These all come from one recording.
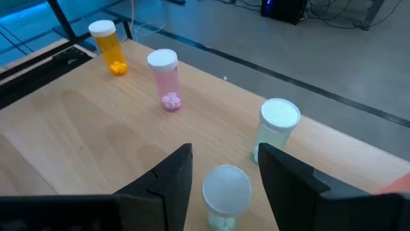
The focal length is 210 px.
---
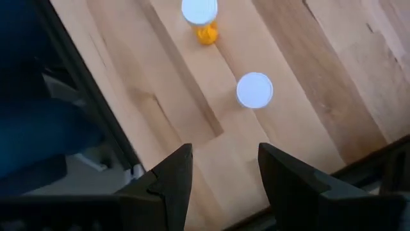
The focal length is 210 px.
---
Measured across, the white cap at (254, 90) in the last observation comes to 2.5 centimeters.
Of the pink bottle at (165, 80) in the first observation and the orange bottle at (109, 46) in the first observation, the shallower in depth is the pink bottle.
